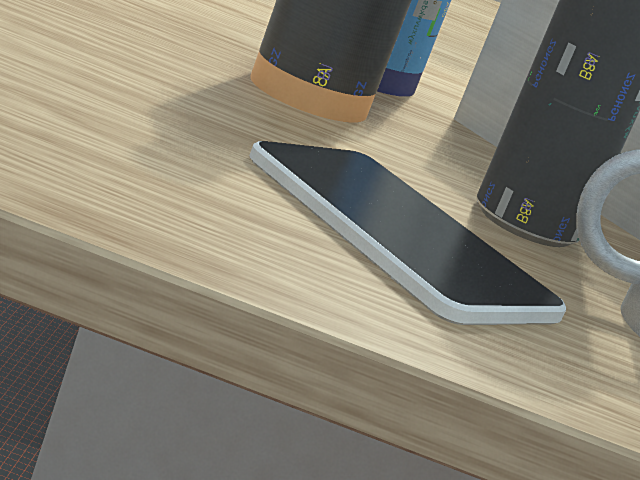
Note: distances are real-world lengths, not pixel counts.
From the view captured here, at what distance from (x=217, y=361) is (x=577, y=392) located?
5.02 inches

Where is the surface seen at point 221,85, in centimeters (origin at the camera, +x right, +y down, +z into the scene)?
(-5.0, -7.8, 66.3)

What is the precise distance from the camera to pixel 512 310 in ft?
1.62

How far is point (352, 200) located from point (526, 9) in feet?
0.80

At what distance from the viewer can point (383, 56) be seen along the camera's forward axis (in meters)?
0.68

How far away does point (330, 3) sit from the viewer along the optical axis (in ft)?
2.14

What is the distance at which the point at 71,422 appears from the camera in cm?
147.9

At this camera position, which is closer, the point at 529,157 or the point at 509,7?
the point at 529,157

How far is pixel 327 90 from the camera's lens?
66.9cm

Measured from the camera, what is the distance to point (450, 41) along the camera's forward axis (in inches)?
39.14

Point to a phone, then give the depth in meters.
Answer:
(409, 237), 0.525 meters

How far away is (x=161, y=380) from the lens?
1.45m

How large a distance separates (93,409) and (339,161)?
3.114 ft

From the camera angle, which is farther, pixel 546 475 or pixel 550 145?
pixel 550 145

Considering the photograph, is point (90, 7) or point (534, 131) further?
point (90, 7)

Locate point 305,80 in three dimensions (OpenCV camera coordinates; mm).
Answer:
(-7, -81, 667)

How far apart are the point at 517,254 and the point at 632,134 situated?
0.14m

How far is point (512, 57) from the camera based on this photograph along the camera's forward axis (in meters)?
0.74
